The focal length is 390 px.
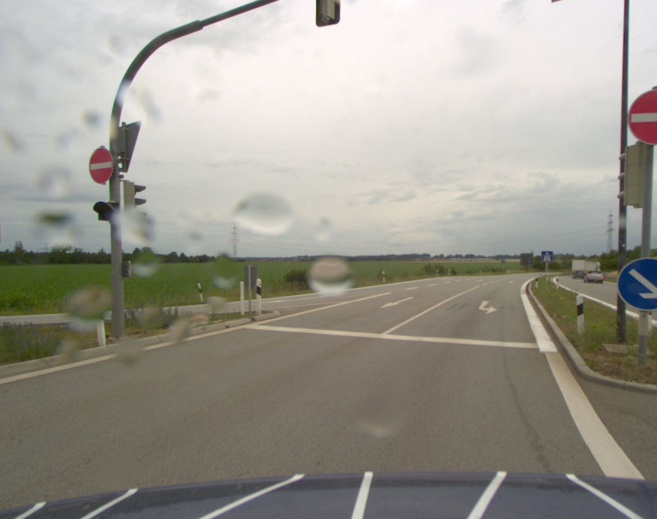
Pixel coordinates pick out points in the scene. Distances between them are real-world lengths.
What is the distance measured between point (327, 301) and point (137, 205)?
33.5ft

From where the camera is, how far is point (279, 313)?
45.8 feet

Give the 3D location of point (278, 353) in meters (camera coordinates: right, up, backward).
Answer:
(-0.92, -1.87, -7.83)

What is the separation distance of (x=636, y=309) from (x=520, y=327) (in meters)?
5.54

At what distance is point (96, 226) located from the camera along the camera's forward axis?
845 cm

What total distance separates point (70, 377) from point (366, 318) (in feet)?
25.8

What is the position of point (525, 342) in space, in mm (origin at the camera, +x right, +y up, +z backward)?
(4468, -1872, -8314)

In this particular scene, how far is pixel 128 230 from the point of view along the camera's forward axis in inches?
360

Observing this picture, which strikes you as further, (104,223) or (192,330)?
(192,330)

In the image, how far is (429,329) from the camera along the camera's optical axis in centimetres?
1028

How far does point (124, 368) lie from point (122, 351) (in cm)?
93

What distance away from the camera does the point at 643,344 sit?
7.28 m

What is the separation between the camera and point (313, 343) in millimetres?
8716

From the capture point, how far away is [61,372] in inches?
268

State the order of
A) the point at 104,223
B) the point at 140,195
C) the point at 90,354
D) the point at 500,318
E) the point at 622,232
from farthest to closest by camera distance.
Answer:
the point at 500,318 → the point at 140,195 → the point at 104,223 → the point at 90,354 → the point at 622,232

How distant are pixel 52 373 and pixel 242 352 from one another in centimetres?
297

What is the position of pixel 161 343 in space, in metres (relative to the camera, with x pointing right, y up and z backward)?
(-3.47, -1.81, -8.71)

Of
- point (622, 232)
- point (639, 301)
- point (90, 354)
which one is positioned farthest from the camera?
point (90, 354)

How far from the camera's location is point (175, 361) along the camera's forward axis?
24.3 ft

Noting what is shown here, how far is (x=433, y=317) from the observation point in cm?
1264

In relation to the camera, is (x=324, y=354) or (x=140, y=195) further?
(x=140, y=195)

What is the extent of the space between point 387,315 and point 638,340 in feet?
23.2

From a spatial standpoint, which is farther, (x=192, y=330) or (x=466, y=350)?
(x=192, y=330)
